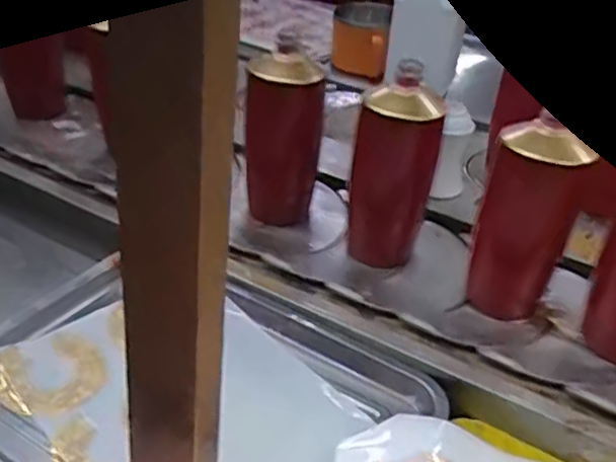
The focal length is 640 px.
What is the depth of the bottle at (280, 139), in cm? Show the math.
Endpoints: (285, 29), (285, 226)
Physical size ≈ 21.0 cm
Apparent size = 226 - 29 = 197 px
Distance = focal length * physical size / apparent size = 640 * 21.0 / 197 = 68.2 cm
